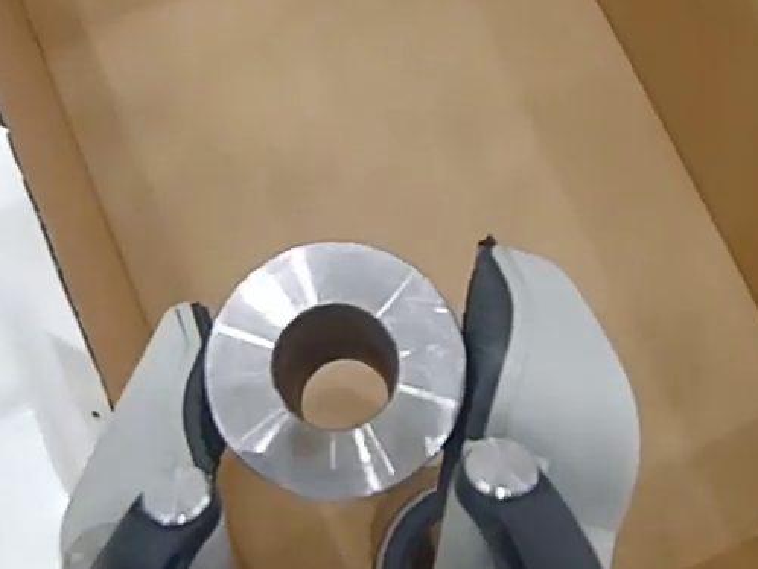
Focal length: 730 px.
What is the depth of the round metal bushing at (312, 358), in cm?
10.8
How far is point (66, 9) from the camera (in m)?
0.28
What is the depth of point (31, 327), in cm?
26.2
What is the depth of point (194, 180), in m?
0.27
